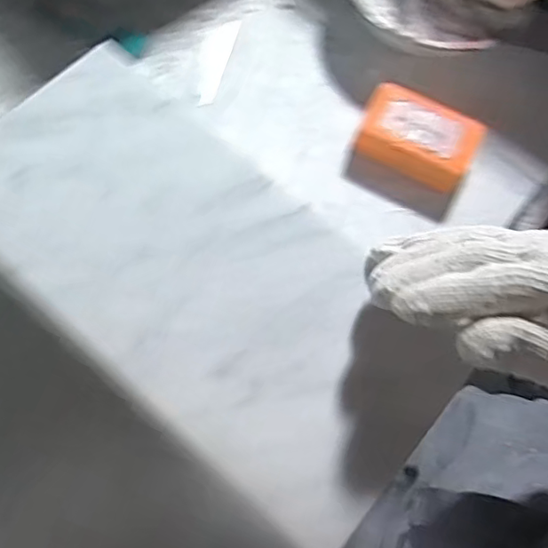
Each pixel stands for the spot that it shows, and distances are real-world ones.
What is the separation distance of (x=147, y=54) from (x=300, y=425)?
39.3 cm

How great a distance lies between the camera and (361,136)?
0.495m

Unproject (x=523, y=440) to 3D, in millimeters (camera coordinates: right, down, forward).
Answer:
(188, 128, 461)

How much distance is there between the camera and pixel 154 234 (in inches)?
12.88

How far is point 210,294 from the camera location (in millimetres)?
320

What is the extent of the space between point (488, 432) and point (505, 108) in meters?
0.312

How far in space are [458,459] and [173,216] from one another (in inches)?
11.87

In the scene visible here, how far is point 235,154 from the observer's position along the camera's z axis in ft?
1.166

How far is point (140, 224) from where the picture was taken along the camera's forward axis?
329 mm

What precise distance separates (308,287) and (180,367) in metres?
0.086

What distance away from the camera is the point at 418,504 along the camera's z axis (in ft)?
1.437

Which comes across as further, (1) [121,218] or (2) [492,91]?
(2) [492,91]

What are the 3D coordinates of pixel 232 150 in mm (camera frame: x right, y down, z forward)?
(-26, -75, 354)

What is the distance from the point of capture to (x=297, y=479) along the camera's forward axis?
0.288 m

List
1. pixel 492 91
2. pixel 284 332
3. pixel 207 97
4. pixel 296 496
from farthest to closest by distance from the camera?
pixel 492 91, pixel 207 97, pixel 284 332, pixel 296 496

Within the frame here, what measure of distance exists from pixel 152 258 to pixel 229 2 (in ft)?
1.196

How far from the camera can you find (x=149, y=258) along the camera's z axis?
320mm

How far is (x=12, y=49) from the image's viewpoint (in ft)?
1.734

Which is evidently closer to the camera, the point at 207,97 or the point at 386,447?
the point at 386,447

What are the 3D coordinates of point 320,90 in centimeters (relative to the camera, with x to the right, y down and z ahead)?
(4.0, -16.6, 53.6)

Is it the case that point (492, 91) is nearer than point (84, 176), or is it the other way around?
point (84, 176)

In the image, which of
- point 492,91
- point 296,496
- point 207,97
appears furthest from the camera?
point 492,91

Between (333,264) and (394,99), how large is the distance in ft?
0.748
